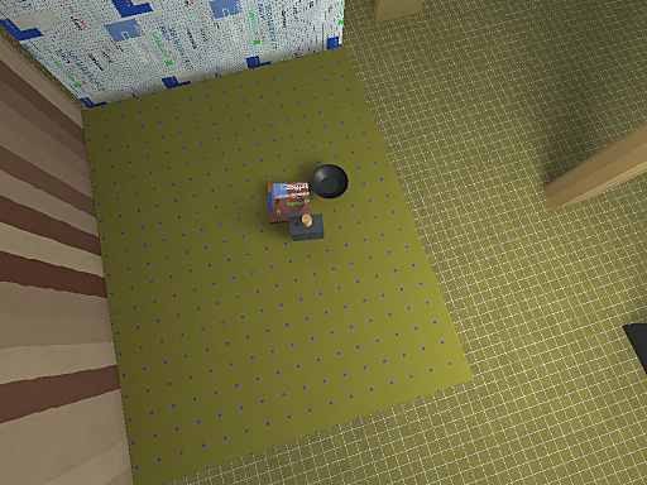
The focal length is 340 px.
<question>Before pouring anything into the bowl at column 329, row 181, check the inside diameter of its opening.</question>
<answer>roughly 3.9 in</answer>
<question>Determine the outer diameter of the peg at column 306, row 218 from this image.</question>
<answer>roughly 0.9 in</answer>
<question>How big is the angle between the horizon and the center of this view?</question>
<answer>roughly 75°</answer>
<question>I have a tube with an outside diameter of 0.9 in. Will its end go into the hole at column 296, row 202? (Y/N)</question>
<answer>Y</answer>
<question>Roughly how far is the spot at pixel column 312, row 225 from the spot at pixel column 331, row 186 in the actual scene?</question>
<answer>roughly 6.2 in</answer>
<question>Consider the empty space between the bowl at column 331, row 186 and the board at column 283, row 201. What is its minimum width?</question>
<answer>roughly 0.5 in</answer>
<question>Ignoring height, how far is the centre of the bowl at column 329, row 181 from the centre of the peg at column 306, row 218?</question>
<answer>roughly 5.5 in</answer>
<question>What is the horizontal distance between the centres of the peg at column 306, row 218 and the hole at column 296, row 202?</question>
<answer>roughly 3.1 in</answer>
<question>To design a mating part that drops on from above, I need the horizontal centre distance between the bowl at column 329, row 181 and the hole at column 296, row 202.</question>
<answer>roughly 4.1 in</answer>
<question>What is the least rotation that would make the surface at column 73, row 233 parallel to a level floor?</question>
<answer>roughly 90°</answer>
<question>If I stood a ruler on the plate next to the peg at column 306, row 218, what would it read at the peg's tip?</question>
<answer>roughly 1.0 in</answer>
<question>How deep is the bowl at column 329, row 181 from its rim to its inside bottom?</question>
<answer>roughly 0.9 in</answer>
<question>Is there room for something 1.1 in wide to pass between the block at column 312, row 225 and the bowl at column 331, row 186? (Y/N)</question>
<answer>Y</answer>
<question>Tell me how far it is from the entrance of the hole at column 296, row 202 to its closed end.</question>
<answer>roughly 0.4 in</answer>
